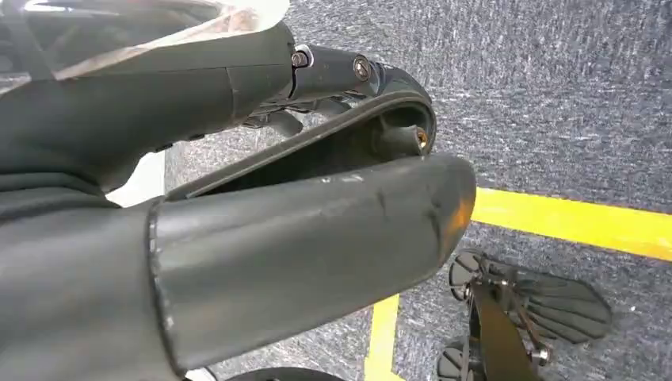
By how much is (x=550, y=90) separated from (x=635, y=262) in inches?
10.60

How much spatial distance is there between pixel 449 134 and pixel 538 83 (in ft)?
0.507

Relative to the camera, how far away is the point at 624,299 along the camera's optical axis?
18.65 inches

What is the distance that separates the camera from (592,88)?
1.563ft

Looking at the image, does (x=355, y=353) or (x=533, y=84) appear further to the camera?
(x=355, y=353)

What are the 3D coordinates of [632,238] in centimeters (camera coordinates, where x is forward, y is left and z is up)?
(46.3, -40.1, -6.4)

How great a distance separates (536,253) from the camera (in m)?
0.535

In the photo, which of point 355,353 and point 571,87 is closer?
point 571,87

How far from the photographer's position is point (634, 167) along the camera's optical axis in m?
0.455

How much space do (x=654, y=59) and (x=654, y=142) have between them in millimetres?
108

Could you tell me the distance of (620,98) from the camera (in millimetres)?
458

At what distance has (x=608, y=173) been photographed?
473 millimetres

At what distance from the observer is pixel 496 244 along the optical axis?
57.1 cm

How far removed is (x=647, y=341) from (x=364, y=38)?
2.245 feet

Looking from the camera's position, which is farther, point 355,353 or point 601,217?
point 355,353

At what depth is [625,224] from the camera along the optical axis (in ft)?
1.529

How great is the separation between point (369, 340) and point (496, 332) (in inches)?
17.87

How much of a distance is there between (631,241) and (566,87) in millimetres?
235

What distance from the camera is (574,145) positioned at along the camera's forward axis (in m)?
0.494

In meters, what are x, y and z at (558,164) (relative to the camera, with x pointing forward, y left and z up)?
(0.509, -0.327, 0.042)

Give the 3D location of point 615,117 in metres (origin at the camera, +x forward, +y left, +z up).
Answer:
(0.464, -0.378, 0.103)
